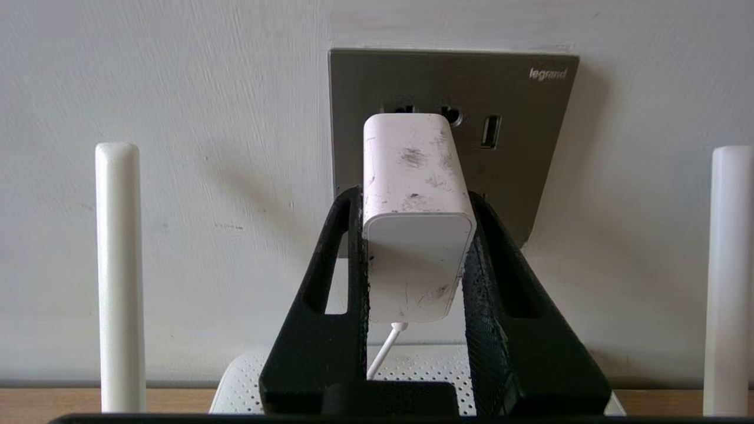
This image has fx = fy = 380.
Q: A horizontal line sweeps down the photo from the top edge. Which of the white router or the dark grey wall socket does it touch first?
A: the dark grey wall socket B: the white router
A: A: the dark grey wall socket
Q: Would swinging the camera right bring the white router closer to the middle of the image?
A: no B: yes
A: A: no
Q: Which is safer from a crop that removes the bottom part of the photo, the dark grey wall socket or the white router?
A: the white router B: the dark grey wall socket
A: B: the dark grey wall socket
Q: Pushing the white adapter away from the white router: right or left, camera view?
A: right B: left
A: A: right
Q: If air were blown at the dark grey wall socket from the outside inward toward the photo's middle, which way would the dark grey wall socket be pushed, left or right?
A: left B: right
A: A: left
